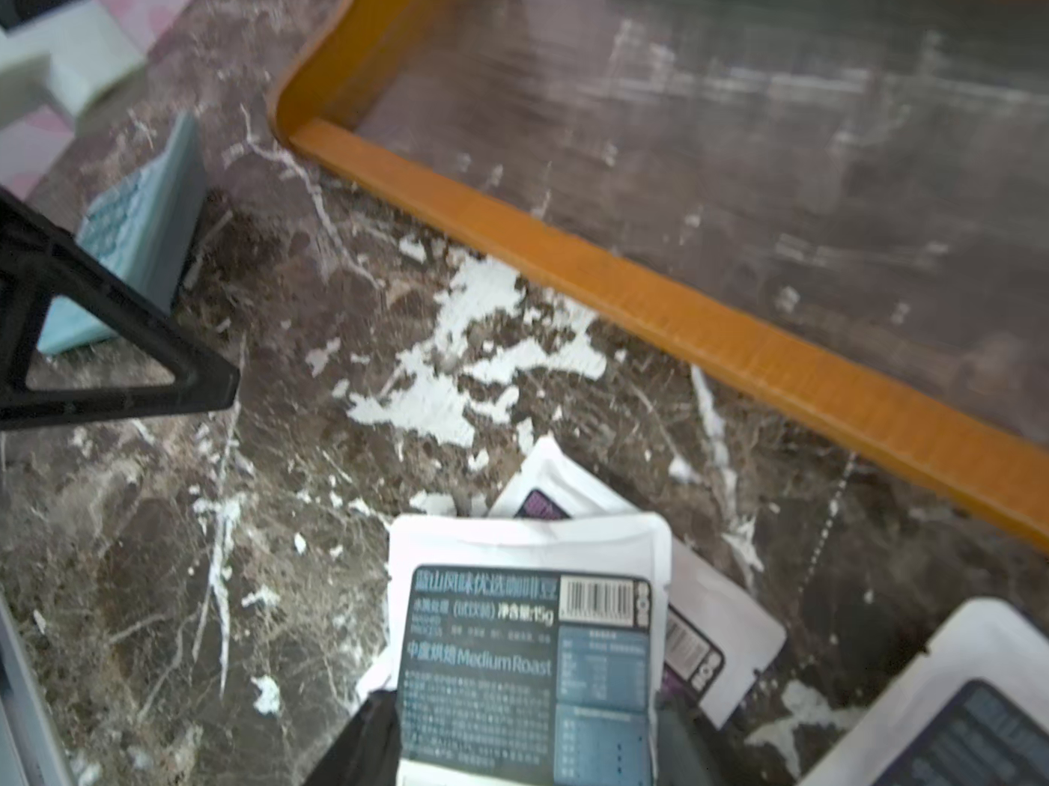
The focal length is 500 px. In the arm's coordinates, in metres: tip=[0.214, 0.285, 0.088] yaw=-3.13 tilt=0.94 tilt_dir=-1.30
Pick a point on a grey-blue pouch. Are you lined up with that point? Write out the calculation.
Grey-blue pouch: pixel (525, 619)
Spot straight below the gripper: (588, 707)
Offset right in the image ≈ -0.019 m
Offset up in the image ≈ 0.022 m
Image right, in the arm's axes = (cos(yaw), sin(yaw)) = (cos(-3.13), sin(-3.13)) = (-1.000, -0.012)
Image up, in the arm's axes = (-sin(yaw), cos(yaw)) = (0.012, -1.000)
Move = offset right · image right + offset up · image up = -0.019 · (-1.000, -0.012) + 0.022 · (0.012, -1.000) = (0.019, -0.022) m
Target = tip + move = (0.214, 0.285) + (0.019, -0.022) = (0.233, 0.263) m
Distance to move = √(0.019² + (-0.022)²) = 0.029 m
Lined up (within 0.02 m)? 0.029 ≥ 0.02, so no
